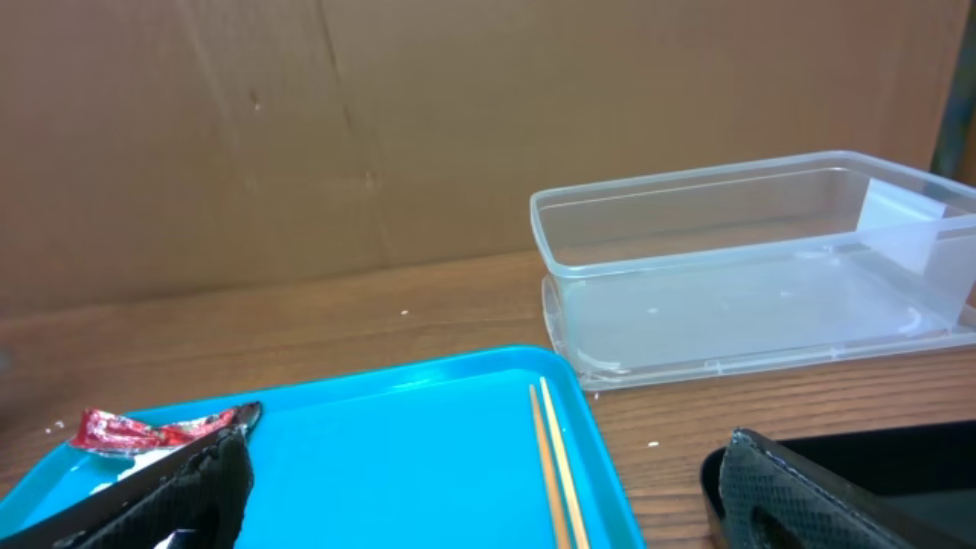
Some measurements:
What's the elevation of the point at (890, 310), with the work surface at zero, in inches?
1.2
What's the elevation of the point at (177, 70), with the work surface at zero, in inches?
10.7
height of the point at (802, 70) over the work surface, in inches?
6.7
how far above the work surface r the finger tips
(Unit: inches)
7.2
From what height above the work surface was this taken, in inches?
10.1
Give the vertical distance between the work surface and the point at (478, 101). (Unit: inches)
7.4
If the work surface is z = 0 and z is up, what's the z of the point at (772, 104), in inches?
5.4
